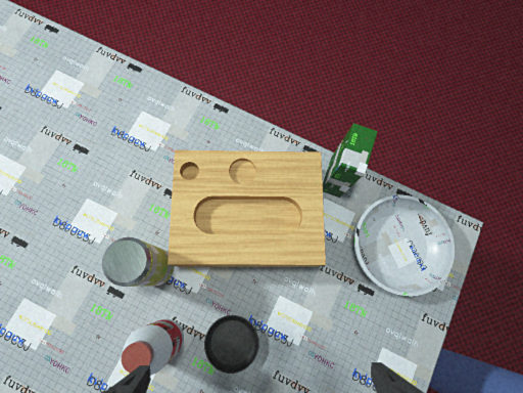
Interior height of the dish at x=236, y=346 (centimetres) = 1.1
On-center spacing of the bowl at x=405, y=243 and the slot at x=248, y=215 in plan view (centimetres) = 22.3
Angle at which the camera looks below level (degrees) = 76
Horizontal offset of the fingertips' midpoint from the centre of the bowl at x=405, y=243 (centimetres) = 23.2
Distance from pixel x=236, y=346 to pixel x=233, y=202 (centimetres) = 19.8
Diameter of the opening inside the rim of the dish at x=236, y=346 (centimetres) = 7.1
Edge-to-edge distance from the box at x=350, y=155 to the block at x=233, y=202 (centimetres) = 1.1
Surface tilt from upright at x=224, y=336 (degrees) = 90
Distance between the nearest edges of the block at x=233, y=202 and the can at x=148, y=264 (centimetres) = 0.4
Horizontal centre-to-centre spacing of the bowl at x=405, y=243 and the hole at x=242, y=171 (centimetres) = 24.7
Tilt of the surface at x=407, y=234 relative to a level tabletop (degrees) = 0
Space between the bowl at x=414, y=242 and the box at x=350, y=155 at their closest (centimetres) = 3.9
